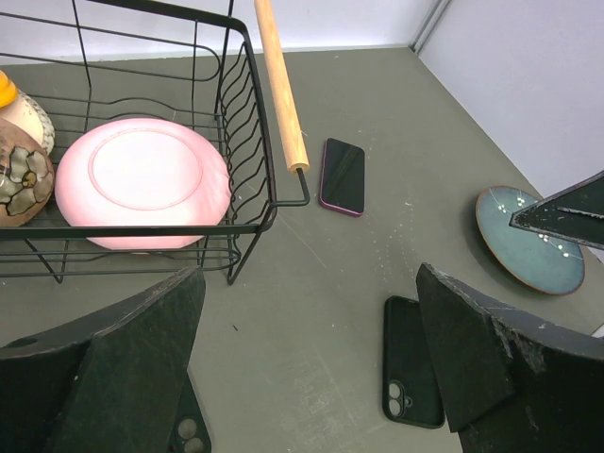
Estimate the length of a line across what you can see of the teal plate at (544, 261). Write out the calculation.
Physical span: about 21.0 cm
Edge pixels: (483, 191), (572, 291)
Span in the image = sqrt((572 - 483)^2 + (291 - 191)^2) = 134 px
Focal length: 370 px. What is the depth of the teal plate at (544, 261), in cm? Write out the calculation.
Distance = focal length * physical span / span in the image = 370 * 21.0 / 134 = 58.0 cm
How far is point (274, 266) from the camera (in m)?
0.468
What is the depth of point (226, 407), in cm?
36.8
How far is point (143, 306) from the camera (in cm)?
10.0
